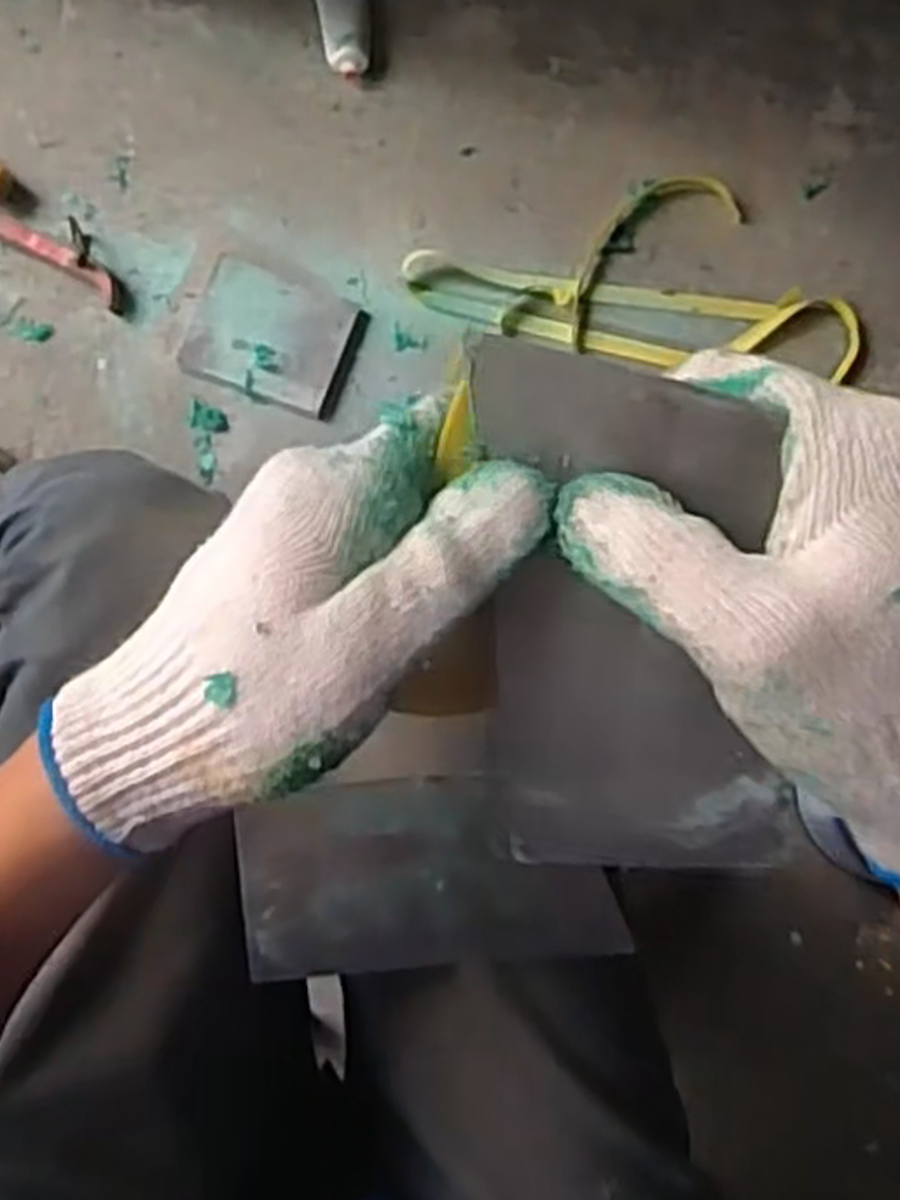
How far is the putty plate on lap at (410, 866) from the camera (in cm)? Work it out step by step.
Edges: (241, 911), (609, 881)
Physical span ≈ 13.9 cm
Apparent span = √((609 - 241)² + (911 - 881)²) = 369 px
Focal length ≈ 1170 px
Distance = focal length × physical span / apparent span = 1170 × 13.9 / 369 = 44.1 cm
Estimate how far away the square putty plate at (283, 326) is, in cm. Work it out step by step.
Edges: (196, 303), (350, 361)
Physical span ≈ 12.9 cm
Apparent span = √((350 - 196)² + (361 - 303)²) = 165 px
Distance = focal length × physical span / apparent span = 1170 × 12.9 / 165 = 91.5 cm
